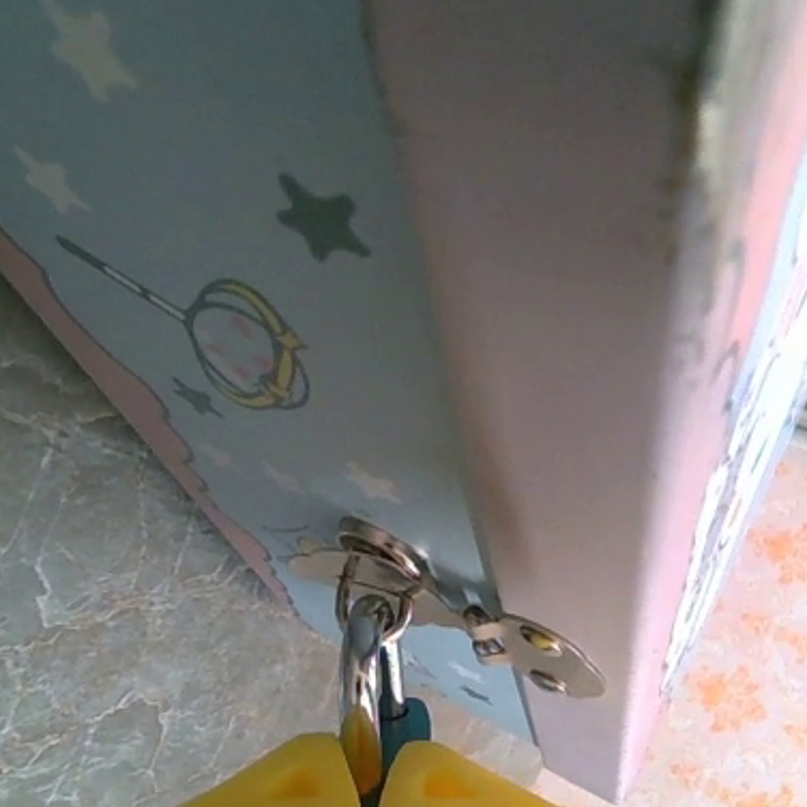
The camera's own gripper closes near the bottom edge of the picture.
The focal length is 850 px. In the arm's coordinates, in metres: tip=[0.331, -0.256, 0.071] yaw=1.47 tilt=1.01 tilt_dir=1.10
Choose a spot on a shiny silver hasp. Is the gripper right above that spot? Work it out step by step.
Shiny silver hasp: at (531, 649)
Where the gripper would land: (19, 568)
Error right in the image ~ 0.022 m
Error up in the image ~ 0.007 m (measured parallel to the ground, though from here the point appears below the landing spot)
Image right, in the arm's axes = (cos(yaw), sin(yaw)) = (cos(1.47), sin(1.47)) = (0.101, 0.995)
Image up, in the arm's axes = (-sin(yaw), cos(yaw)) = (-0.995, 0.101)
Move = error right * image right + error up * image up = 0.022 * (0.101, 0.995) + 0.007 * (-0.995, 0.101) = (-0.005, 0.023) m
New position = tip + move = (0.331, -0.256) + (-0.005, 0.023) = (0.326, -0.233) m
Length of the move = sqrt((-0.005)**2 + 0.023**2) = 0.024 m
Lined up (within 0.02 m)? 0.024 >= 0.02, so no
